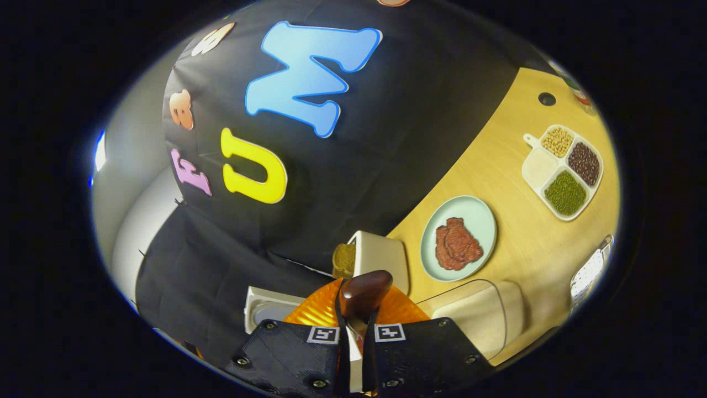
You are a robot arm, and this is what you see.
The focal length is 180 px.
[request] Which one is closer up, the wooden spoon near (364, 293) or the point at (229, 258)? Use a full sentence.
[reply] For the wooden spoon near (364, 293) versus the point at (229, 258), closer to the camera is the wooden spoon near (364, 293).
[request] how far away is the point at (254, 323) from the camera in this shot
Use a full sentence.
[reply] The image puts the point at (254, 323) at a depth of 305 millimetres.
[request] please estimate depth for the point at (481, 242)
Use a full sentence.
[reply] Judging by eye, the point at (481, 242) is 267 millimetres from the camera.
